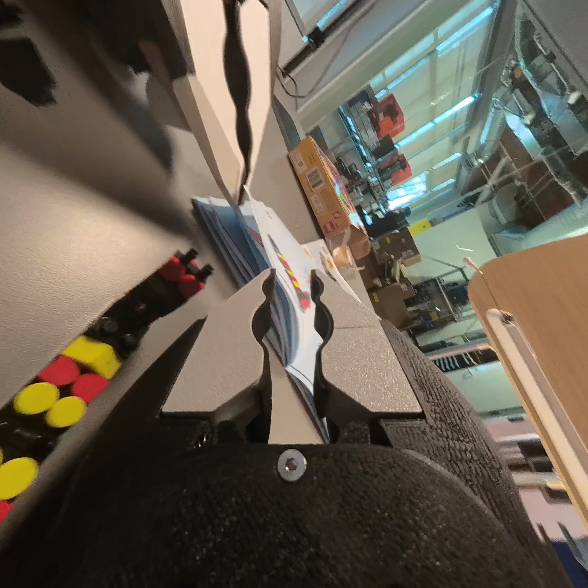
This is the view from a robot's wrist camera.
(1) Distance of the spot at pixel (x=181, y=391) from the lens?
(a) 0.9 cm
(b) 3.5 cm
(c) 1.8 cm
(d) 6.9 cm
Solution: d
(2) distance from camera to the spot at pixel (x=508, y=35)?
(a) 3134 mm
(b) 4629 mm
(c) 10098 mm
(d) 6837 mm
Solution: a
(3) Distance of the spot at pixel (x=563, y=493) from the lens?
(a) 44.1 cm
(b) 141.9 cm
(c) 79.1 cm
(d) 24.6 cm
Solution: b
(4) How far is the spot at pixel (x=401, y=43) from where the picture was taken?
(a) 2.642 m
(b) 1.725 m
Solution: a
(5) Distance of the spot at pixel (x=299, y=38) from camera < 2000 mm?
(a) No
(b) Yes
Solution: a
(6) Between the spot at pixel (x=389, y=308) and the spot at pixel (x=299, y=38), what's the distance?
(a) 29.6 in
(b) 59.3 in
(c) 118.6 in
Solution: c
